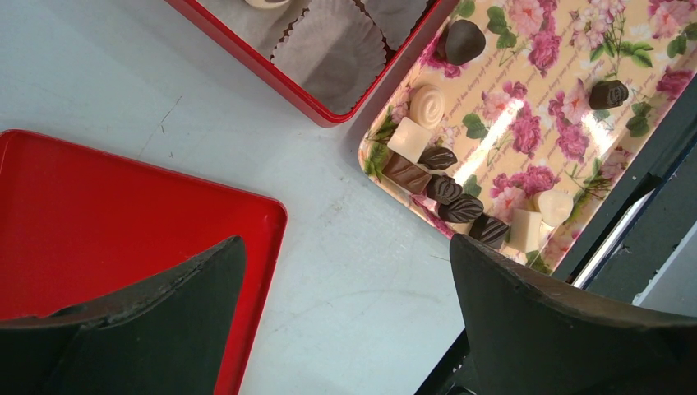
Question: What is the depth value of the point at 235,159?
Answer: 27.1 cm.

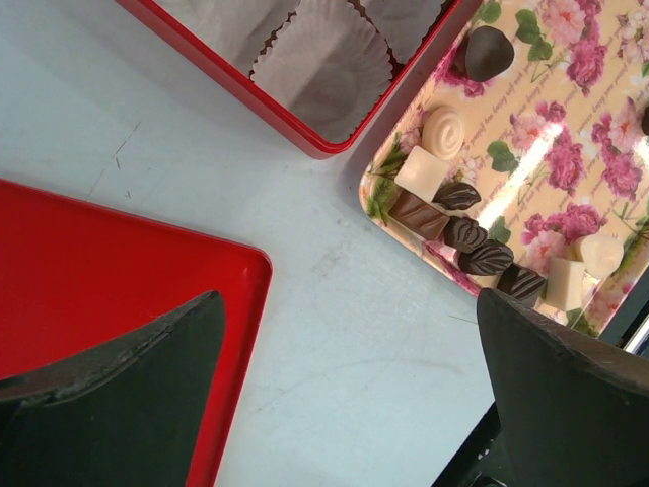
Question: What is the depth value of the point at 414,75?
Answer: 28.1 cm.

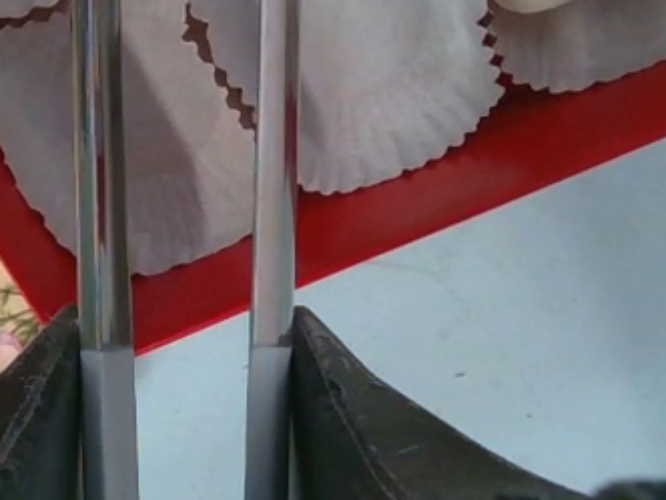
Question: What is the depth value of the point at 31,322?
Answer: 26.7 cm.

